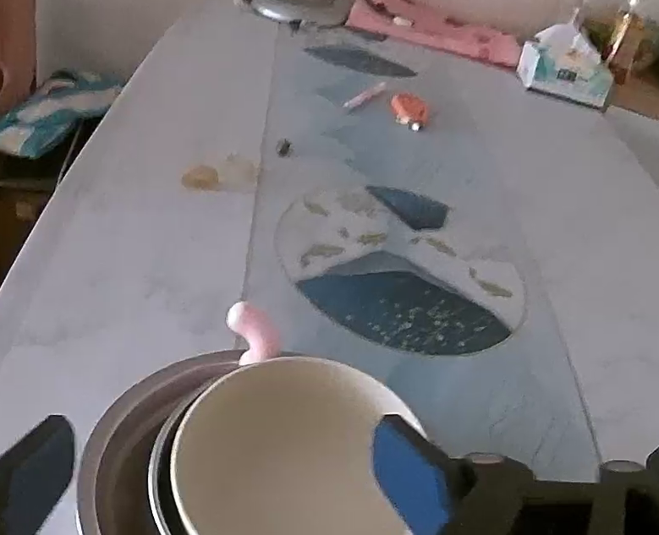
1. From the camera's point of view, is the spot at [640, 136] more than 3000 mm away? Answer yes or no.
no
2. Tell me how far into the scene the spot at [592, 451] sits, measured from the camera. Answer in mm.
471 mm, roughly.
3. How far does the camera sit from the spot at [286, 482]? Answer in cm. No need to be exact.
It's roughly 27 cm from the lens.
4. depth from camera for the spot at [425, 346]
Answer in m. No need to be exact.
The camera is 0.53 m from the spot at [425, 346].
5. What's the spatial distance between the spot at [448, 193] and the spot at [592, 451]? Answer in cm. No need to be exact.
Roughly 36 cm.
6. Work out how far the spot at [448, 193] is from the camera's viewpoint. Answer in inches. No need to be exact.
Somewhere near 29 in.
